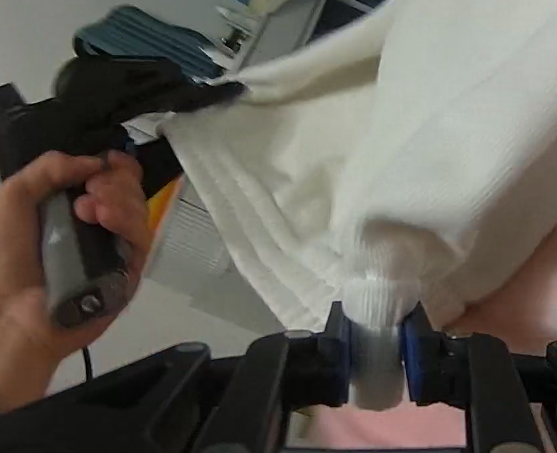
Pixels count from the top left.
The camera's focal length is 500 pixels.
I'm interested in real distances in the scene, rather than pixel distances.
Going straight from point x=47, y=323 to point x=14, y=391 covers 4.5 centimeters.
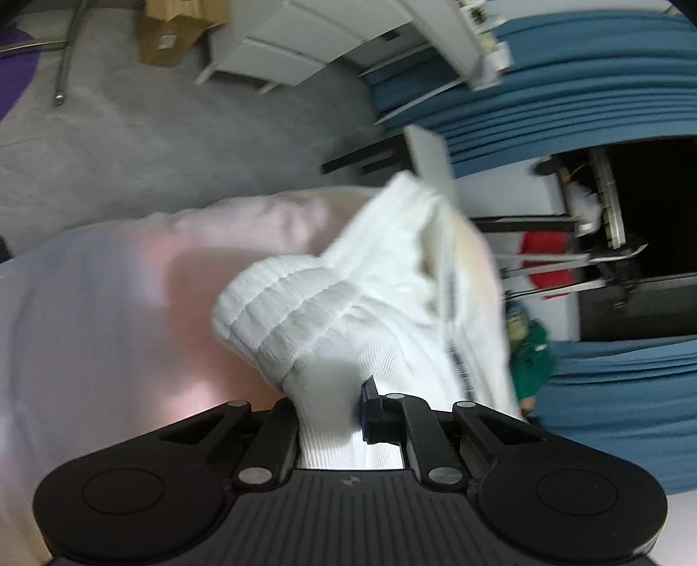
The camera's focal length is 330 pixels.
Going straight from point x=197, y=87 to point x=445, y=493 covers 119.3 centimeters.
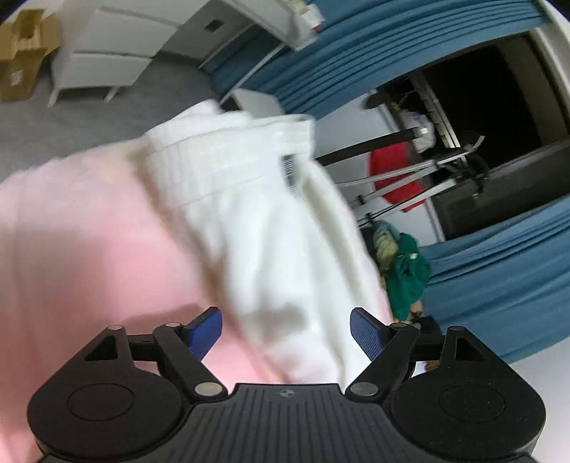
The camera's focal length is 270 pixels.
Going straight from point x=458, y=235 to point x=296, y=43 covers 164.1 centimeters.
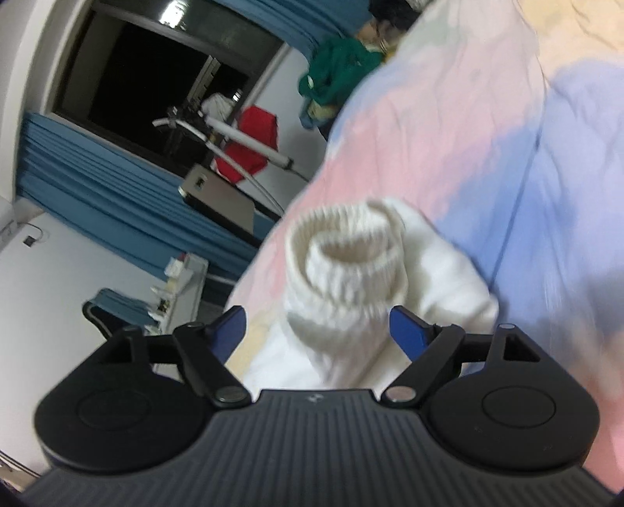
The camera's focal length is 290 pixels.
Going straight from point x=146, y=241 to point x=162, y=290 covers 41.3 centimeters.
